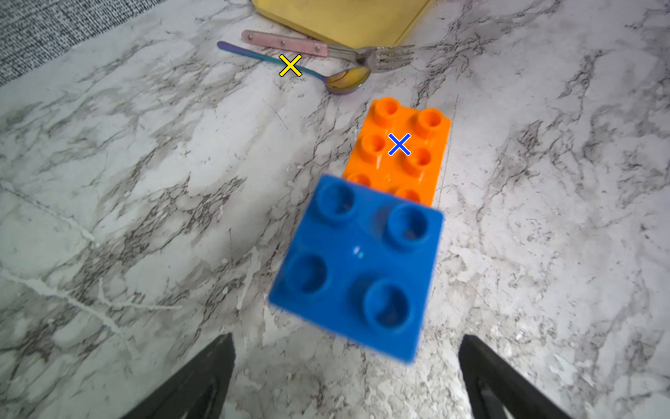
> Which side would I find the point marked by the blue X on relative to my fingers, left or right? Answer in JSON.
{"value": "right"}
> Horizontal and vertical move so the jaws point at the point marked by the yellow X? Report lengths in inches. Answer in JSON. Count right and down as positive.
{"right_in": -2.3, "down_in": -4.3}
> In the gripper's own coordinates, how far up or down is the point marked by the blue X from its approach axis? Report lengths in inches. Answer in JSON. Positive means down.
{"down_in": -2.8}
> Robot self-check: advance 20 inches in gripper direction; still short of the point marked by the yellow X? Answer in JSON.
{"value": false}
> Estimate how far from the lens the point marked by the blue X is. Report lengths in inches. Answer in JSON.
{"value_in": 3.1}
